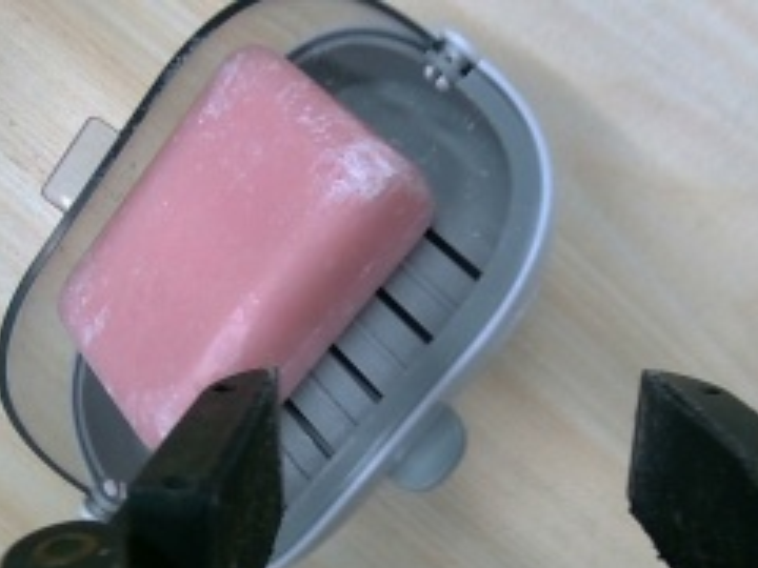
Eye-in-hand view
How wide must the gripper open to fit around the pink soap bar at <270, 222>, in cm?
5.5 cm
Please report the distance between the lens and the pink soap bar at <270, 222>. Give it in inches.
5.6 in
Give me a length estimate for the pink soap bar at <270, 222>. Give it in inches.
3.2 in
